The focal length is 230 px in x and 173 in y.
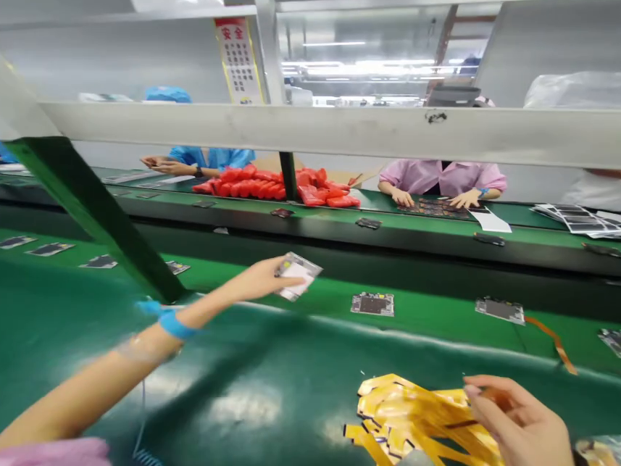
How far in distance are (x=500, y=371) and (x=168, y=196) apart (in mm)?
1420

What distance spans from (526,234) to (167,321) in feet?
3.45

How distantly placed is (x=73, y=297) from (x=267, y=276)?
59.1 centimetres

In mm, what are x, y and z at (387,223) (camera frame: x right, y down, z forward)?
(294, -48, 827)

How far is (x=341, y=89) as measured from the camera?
187.2cm

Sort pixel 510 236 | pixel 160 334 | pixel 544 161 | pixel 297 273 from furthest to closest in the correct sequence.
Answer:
pixel 510 236 → pixel 297 273 → pixel 160 334 → pixel 544 161

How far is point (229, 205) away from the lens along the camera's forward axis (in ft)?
3.49

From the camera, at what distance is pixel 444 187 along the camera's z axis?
105.7 centimetres

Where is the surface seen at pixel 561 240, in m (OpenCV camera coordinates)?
(0.867, 0.035, 0.672)

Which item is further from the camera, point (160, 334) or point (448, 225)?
point (448, 225)

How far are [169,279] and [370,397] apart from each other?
459 millimetres

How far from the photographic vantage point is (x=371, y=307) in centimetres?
47.1

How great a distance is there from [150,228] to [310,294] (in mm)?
691

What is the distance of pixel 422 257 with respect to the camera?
0.64m

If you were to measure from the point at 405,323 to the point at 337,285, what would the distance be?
18.8 centimetres

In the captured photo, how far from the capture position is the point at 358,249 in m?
0.70

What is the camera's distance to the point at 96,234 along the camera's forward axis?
398mm

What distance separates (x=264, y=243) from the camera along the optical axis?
76.1 centimetres

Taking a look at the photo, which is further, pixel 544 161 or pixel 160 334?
pixel 160 334

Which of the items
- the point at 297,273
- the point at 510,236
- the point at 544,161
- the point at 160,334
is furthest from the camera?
the point at 510,236

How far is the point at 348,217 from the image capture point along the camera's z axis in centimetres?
87.4

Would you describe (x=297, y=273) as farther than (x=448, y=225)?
No

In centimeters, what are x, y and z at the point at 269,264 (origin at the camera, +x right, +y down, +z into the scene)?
(-6.7, 7.1, 39.0)
